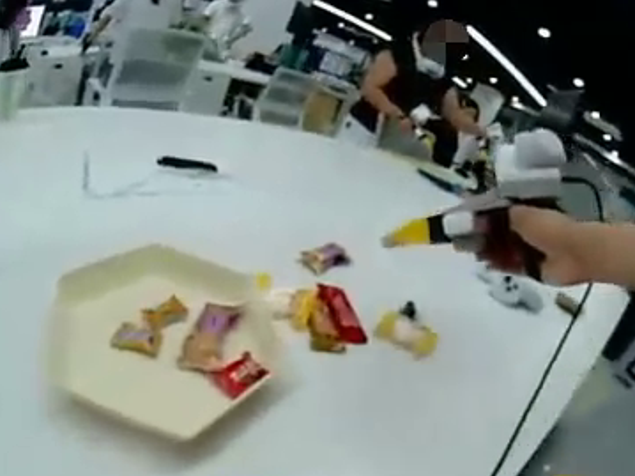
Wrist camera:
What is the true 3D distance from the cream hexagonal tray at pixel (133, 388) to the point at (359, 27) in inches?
229.1 inches

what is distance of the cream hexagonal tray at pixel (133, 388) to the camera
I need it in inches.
9.5 inches

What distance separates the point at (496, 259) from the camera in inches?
14.3 inches

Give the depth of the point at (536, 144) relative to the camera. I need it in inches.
12.4 inches

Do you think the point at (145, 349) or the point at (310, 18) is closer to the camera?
The point at (145, 349)

